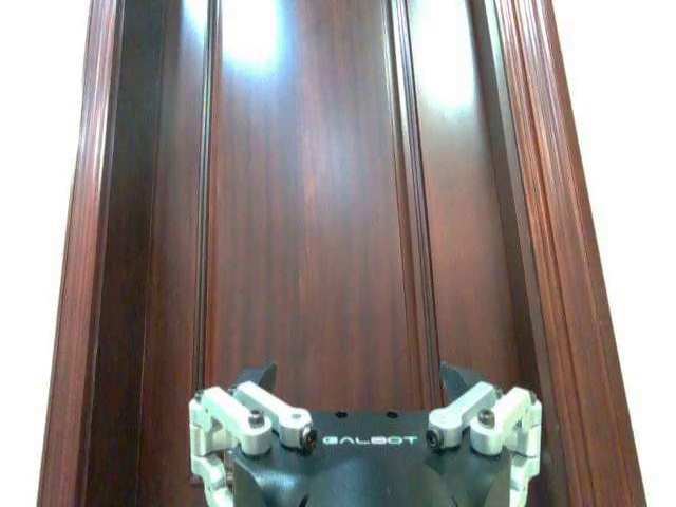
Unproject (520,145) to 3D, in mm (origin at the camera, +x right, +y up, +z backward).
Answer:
(184, 87, -352)

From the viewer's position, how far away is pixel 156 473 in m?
0.462

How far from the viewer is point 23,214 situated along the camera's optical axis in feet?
1.595

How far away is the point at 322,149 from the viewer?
19.31 inches

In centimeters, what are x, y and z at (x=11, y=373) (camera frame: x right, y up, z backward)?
(-43.3, -11.4, -44.8)

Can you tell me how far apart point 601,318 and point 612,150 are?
0.425ft

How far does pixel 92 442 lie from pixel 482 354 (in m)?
0.475

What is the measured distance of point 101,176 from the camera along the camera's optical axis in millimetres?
464

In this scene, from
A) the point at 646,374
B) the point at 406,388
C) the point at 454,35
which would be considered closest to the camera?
the point at 646,374

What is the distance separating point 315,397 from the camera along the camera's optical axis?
43.5cm

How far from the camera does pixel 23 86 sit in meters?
0.531

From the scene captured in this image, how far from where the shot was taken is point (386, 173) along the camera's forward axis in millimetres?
464

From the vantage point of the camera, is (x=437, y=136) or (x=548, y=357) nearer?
(x=548, y=357)

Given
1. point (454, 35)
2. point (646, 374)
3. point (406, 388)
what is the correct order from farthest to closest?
point (454, 35)
point (406, 388)
point (646, 374)

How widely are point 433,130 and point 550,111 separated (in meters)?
0.143

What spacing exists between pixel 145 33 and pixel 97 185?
0.219 m

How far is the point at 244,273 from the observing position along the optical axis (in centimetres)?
48.5

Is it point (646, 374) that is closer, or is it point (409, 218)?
point (646, 374)

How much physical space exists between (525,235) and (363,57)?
29.8cm

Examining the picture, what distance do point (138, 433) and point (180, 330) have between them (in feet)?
0.391

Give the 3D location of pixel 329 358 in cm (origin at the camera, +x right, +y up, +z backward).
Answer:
(-1.6, -9.7, -44.0)

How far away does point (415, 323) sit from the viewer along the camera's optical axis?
0.423m
